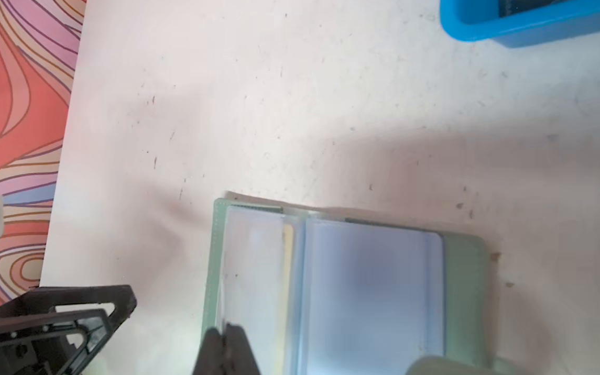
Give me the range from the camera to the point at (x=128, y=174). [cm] 35.1 centimeters, roughly.
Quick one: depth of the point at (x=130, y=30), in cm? It's about 38.4 centimeters away.
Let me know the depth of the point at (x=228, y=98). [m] The depth is 0.257 meters.
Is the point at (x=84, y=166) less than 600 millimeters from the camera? Yes
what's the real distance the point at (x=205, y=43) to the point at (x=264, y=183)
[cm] About 13.7 centimeters, straight-line.
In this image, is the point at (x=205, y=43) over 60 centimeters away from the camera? No
